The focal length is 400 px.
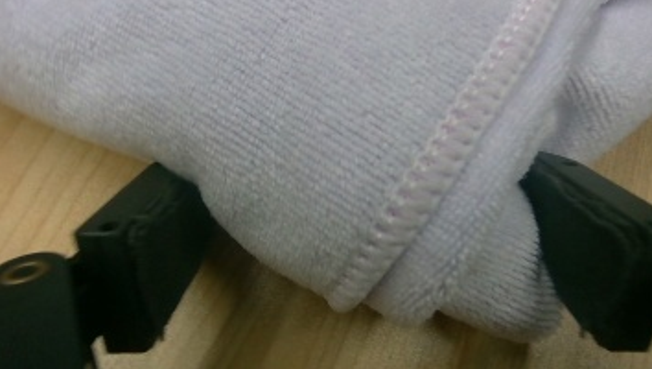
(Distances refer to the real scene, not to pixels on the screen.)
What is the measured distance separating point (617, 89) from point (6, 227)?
150mm

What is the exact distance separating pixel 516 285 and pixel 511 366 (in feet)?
0.095

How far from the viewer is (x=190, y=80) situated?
7.8 cm

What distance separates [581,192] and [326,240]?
4.7 cm

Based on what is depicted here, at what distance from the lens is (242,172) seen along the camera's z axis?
7.7 cm

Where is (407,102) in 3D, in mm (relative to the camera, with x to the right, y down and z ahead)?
(14, -14, 70)

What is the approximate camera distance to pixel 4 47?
0.298ft

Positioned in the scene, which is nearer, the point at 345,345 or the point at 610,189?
the point at 610,189

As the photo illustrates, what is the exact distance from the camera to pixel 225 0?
0.258 feet

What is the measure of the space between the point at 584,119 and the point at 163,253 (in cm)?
9.1

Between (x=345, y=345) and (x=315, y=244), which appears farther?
(x=345, y=345)

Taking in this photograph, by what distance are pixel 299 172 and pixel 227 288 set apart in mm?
46

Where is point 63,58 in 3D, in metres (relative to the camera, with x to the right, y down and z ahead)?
(-0.056, -0.027, 0.085)

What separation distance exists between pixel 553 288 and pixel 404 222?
1.40 inches

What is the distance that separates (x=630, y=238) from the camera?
2.39 inches

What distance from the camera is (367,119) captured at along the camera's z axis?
2.78 inches

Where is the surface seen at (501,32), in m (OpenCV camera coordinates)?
(0.032, -0.028, 0.072)

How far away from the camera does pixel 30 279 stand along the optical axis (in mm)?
61

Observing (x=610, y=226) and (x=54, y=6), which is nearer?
(x=610, y=226)

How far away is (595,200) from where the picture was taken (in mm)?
69

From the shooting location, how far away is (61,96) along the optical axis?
0.087 m
